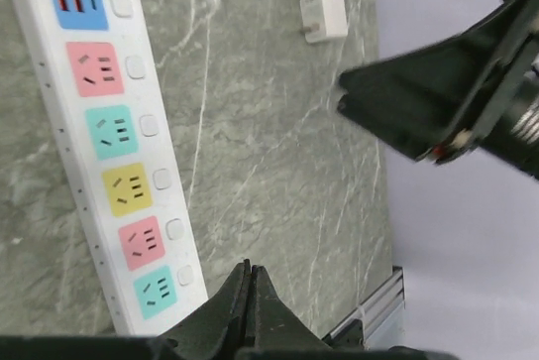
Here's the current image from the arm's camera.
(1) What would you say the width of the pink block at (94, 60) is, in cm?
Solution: Approx. 3.1cm
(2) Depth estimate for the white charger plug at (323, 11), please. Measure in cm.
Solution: Approx. 46.2cm
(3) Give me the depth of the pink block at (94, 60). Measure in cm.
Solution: Approx. 25.9cm
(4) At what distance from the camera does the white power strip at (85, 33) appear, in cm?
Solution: Approx. 25.3cm
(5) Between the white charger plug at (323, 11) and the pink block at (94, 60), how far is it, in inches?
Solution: Approx. 12.2in
